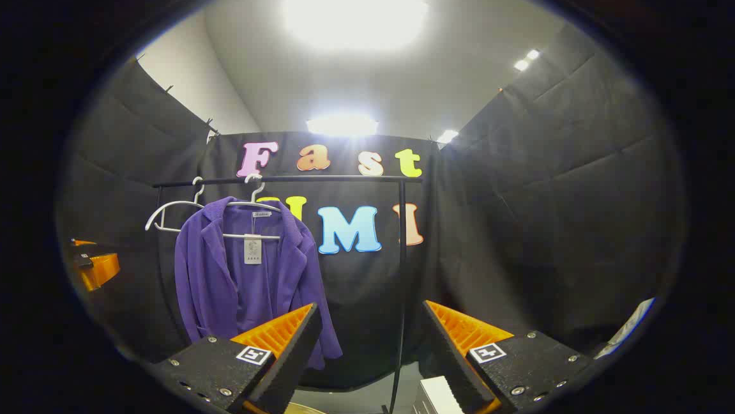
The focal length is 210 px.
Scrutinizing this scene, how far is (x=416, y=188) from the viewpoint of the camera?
1333mm

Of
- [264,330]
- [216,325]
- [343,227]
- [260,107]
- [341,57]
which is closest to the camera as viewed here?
[264,330]

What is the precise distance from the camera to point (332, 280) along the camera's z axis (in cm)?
101.4

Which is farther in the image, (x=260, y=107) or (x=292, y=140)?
(x=260, y=107)

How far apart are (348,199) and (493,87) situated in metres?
2.705

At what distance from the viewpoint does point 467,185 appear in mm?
1059

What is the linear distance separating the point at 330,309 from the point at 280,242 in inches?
26.57

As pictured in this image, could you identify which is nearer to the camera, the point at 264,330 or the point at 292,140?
the point at 264,330

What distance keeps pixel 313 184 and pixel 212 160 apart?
2.622 feet

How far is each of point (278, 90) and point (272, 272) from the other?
8.868 ft

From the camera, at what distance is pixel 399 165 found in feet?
4.623

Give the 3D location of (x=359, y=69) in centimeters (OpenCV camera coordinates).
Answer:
(-10.7, -185.3, 193.4)

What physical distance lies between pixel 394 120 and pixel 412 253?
2.635 metres

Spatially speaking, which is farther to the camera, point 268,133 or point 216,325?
point 268,133

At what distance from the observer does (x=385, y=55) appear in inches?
67.37

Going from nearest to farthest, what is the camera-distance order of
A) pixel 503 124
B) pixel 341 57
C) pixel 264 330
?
pixel 264 330, pixel 503 124, pixel 341 57

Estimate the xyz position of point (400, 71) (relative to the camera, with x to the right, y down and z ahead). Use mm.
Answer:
(394, -1871, 1970)

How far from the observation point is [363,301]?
1008 millimetres

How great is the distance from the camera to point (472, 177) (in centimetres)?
99.3

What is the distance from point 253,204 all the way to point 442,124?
3371 millimetres

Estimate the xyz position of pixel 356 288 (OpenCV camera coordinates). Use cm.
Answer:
(-6.3, 49.6, 102.4)

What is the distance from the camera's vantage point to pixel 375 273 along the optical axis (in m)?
1.075

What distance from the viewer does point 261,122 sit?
9.045 ft
